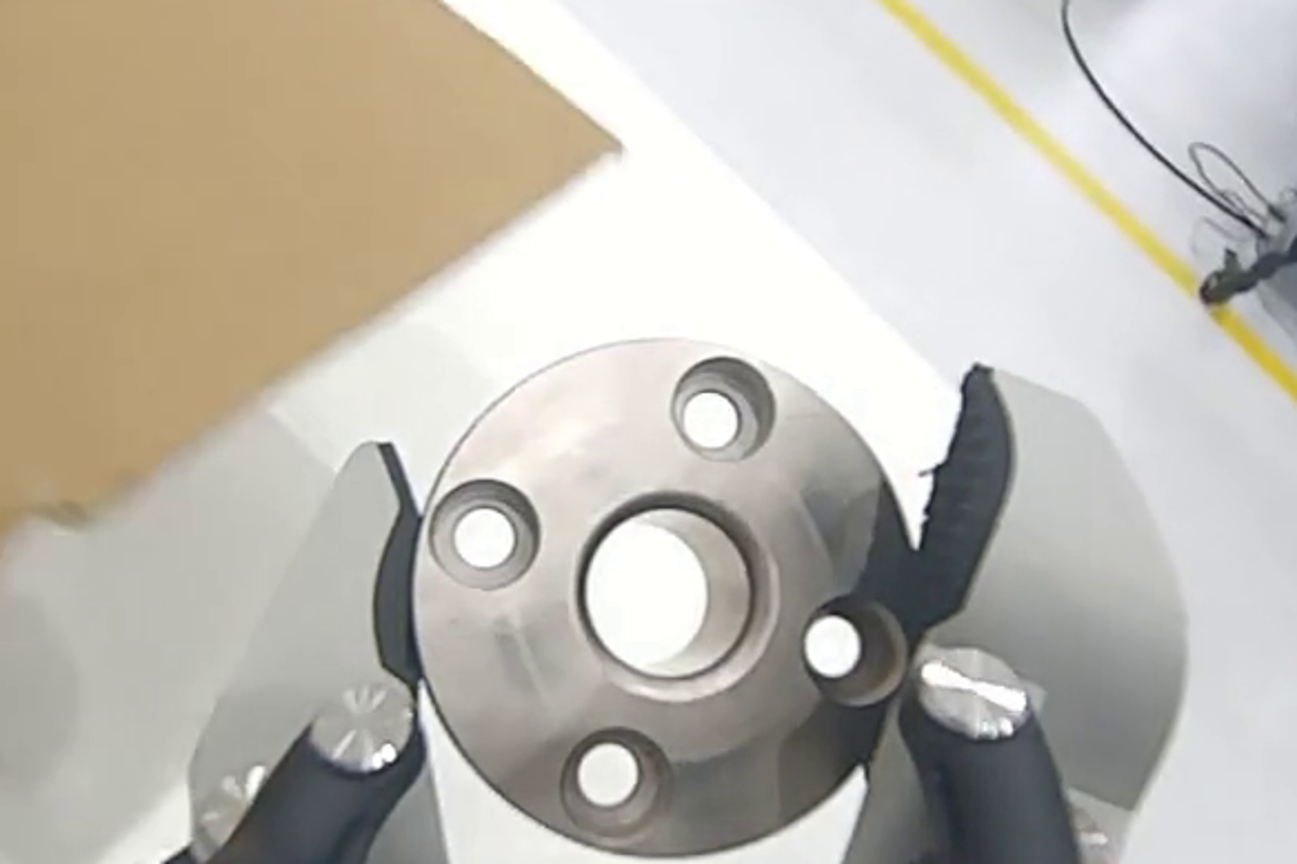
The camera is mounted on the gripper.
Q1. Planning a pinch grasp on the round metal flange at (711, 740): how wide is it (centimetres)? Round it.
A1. 5 cm

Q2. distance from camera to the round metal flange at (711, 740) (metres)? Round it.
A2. 0.11 m

